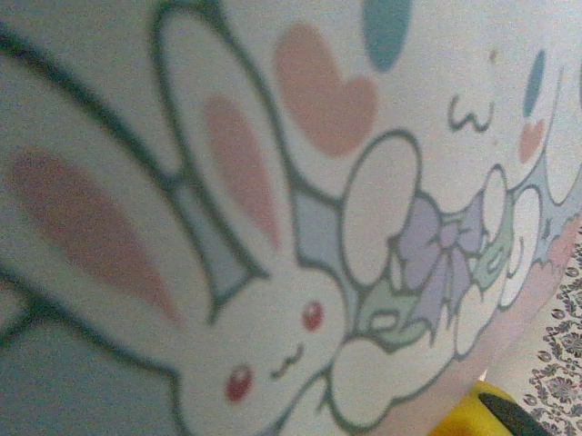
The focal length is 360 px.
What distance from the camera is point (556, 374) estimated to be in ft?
1.488

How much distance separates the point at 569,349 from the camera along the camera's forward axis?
17.83 inches

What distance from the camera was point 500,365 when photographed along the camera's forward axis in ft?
1.613

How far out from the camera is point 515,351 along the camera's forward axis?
487 millimetres

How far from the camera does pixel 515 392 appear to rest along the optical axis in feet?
1.553

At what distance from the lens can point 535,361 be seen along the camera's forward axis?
0.470 m

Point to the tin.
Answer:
[274, 228]

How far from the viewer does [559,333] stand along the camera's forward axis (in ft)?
1.520
